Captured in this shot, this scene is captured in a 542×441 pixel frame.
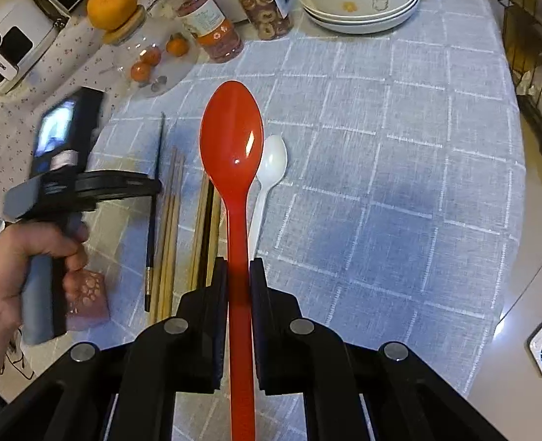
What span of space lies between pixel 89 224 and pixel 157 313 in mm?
199

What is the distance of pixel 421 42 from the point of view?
0.952ft

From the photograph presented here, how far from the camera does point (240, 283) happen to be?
116mm

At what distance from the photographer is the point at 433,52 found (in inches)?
11.04

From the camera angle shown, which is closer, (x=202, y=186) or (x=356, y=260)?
(x=356, y=260)

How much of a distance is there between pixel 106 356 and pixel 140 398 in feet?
0.074

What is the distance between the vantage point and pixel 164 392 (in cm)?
5.7

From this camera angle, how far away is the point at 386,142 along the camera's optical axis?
27.7 cm

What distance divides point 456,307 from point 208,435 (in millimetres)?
260

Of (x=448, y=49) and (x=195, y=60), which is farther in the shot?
(x=195, y=60)

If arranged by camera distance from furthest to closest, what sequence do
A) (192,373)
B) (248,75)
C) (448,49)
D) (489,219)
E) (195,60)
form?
1. (195,60)
2. (248,75)
3. (448,49)
4. (489,219)
5. (192,373)

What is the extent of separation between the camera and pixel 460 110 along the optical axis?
0.831 ft

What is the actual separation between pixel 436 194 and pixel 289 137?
0.166 metres

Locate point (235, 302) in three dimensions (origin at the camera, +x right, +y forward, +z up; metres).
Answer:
(-0.013, 0.112, -0.031)

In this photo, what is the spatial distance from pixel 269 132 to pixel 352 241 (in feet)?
0.509

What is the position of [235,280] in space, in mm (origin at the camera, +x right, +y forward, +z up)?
(-13, 117, -24)

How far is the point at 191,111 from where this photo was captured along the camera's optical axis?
1.284ft

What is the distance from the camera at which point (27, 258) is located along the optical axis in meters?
0.182

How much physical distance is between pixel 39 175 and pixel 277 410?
0.927 ft

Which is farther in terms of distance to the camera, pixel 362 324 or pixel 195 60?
pixel 195 60

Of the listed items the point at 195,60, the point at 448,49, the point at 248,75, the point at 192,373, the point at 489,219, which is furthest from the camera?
the point at 195,60

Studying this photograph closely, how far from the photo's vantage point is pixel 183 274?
0.315 metres

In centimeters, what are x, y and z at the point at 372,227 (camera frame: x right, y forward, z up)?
(9.1, 26.0, -0.7)
